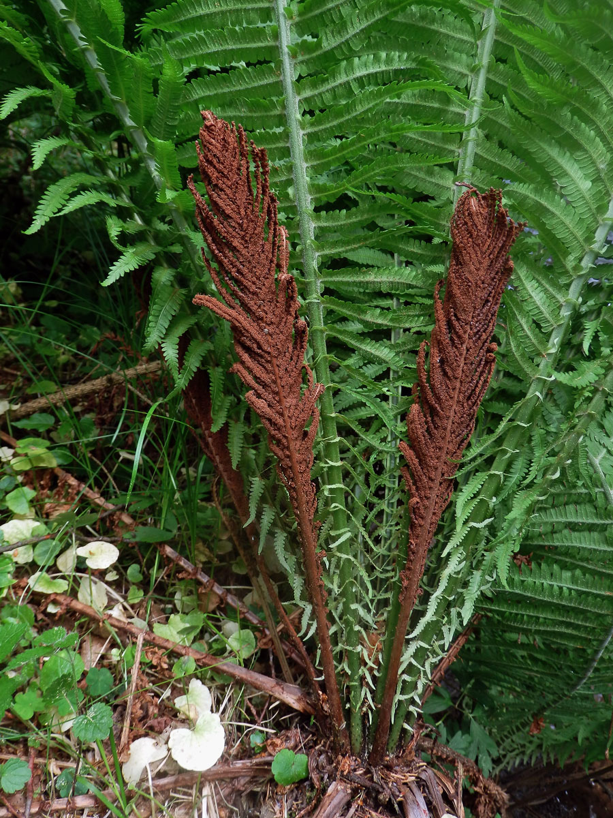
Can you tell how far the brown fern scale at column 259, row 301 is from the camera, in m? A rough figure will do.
0.43
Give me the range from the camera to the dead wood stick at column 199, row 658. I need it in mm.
551
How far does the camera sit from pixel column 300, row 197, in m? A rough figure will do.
0.49
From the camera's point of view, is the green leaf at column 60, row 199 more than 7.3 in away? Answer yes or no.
Yes.
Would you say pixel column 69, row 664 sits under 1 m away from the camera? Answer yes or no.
Yes.
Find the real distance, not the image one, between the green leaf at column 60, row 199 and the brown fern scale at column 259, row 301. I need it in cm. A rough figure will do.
14
